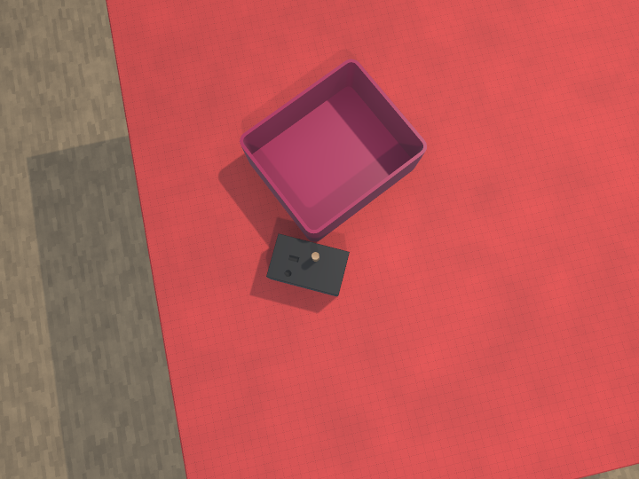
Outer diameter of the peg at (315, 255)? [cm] 0.7
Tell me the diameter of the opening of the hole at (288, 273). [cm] 0.7
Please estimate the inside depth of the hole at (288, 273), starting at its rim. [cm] 0.4
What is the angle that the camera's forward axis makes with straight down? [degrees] 9
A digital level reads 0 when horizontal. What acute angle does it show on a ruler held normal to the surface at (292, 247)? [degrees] 90
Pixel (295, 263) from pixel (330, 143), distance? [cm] 14.3
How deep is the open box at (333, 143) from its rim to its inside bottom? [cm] 4.8
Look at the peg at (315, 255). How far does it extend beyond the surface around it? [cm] 1.8
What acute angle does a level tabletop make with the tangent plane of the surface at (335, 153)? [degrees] 0
